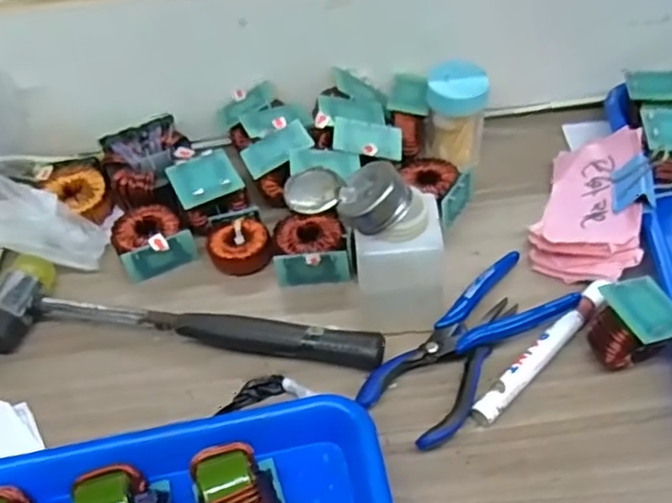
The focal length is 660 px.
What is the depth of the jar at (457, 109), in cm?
50.4
